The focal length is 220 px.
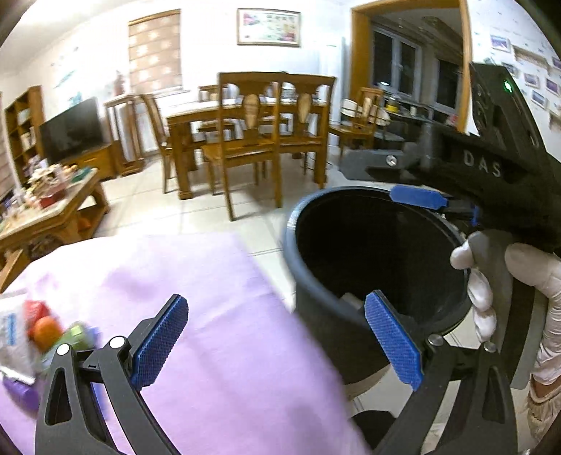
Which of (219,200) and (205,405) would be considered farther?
(219,200)

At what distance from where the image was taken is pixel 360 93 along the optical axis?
2314 mm

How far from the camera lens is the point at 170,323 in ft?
0.279

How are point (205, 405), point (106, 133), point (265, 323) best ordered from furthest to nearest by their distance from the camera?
point (106, 133)
point (265, 323)
point (205, 405)

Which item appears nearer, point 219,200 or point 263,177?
point 219,200

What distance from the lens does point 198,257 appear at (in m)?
0.238

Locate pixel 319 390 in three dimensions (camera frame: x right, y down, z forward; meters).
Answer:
(0.028, 0.117, 0.127)

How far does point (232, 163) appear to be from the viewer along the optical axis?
138.5 centimetres

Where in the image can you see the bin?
(318,281)

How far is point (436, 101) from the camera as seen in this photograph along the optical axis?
11.100 feet

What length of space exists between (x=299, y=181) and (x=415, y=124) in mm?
1992

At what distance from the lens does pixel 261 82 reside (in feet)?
3.694

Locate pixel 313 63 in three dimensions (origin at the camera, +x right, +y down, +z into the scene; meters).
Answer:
(0.528, -2.595, 2.798)

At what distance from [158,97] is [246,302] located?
3.495m

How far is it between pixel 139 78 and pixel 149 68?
0.198m

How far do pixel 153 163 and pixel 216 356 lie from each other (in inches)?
130.18

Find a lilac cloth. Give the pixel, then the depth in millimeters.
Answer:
(216, 317), 176 millimeters

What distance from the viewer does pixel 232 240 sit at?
10.62 inches

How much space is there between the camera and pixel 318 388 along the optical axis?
129mm
